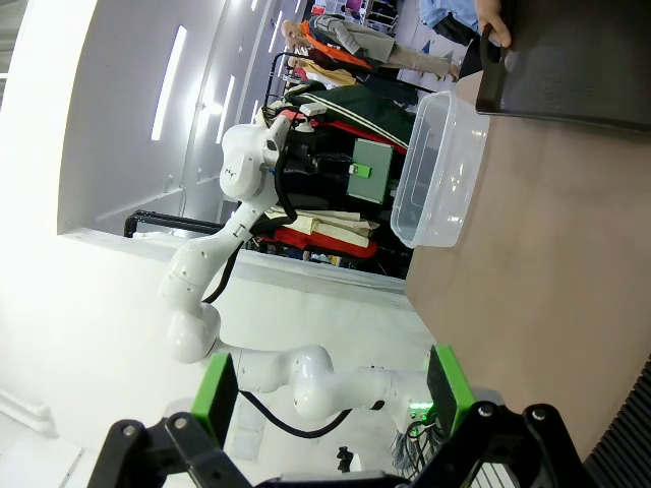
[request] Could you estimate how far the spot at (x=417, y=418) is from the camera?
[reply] Looks like 0.87m.
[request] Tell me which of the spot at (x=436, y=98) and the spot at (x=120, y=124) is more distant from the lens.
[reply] The spot at (x=120, y=124), it's more distant.
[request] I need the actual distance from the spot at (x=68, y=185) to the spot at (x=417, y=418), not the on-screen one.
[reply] I get 2.19m.
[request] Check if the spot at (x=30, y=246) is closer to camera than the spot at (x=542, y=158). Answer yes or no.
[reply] no
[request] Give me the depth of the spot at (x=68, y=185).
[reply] It's 1.80m away.
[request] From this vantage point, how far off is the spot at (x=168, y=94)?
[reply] I'd estimate 2.95m.
